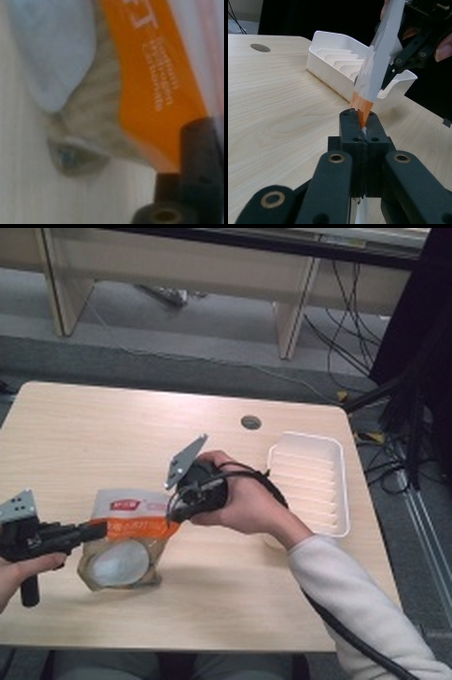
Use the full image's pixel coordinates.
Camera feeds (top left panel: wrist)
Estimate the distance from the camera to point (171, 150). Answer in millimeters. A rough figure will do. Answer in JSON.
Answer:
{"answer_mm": 96}
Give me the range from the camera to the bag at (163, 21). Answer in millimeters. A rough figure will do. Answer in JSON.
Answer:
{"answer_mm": 92}
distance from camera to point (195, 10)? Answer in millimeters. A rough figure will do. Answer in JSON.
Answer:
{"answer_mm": 89}
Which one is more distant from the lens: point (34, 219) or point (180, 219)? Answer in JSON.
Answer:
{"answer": "point (34, 219)"}
